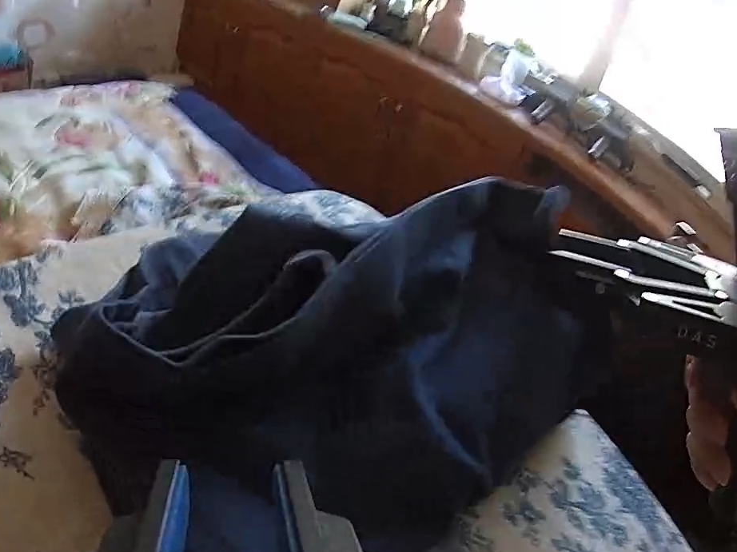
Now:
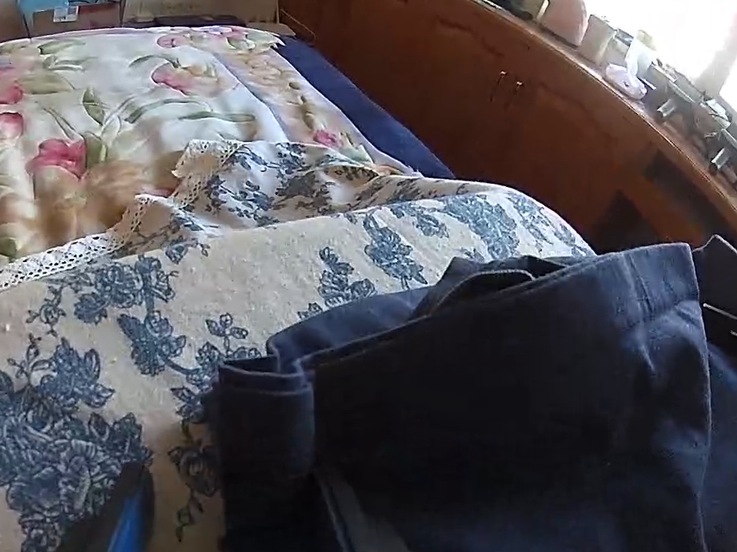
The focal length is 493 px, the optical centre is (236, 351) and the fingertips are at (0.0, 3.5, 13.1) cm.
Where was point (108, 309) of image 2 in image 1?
out of view
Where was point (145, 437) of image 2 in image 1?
[17, 360]
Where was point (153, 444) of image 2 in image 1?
[22, 364]
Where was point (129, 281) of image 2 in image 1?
[11, 275]
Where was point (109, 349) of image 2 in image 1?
out of view
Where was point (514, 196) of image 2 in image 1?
[325, 195]
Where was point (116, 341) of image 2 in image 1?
[1, 309]
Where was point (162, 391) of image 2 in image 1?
[28, 335]
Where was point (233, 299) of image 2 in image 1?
[78, 280]
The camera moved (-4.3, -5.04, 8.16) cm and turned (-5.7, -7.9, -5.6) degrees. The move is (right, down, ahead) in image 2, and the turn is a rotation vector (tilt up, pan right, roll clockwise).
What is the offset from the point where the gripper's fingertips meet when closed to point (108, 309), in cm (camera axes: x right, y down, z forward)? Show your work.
Match in image 1: out of view, so can't triangulate
Depth ~ 16.0 cm
Right of the camera ~ -4.3 cm
Down from the camera ~ -1.4 cm
From the fingertips = (right, down, depth) - fingertips = (-4.3, -1.4, 16.0) - (0.0, 3.5, 13.1) = (-4.3, -4.9, 2.9) cm
Between the fingers? no
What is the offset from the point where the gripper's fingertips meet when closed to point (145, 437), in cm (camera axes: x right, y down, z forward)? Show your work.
Match in image 1: (17, 360)
Lens distortion: large, but it has little effect on this depth
Without the rotation = (17, 360) rotated by (5.7, 7.9, 5.6) degrees = (96, 294)
Shift in y = 294 - 437 = -143 px
Pixels from centre = 294 - 351 = -57 px
Depth = (focal length * move down - pixels from centre * move ahead) / shift = (493 * (-5.04) - (-57) * 8.16) / (-143) = (-2484.72 - (-465.12)) / (-143) = -2019.6 / (-143) = 14.1 cm
Right of the camera = (x - centre x) * depth / focal length = (145 - 236) * 14.1 / 493 = -2.6 cm
Down from the camera = (y - centre y) * depth / focal length = (437 - 351) * 14.1 / 493 = 2.5 cm
From the fingertips = (right, down, depth) - fingertips = (-2.6, 2.5, 14.1) - (0.0, 3.5, 13.1) = (-2.6, -1.0, 1.0) cm
Between the fingers? maybe
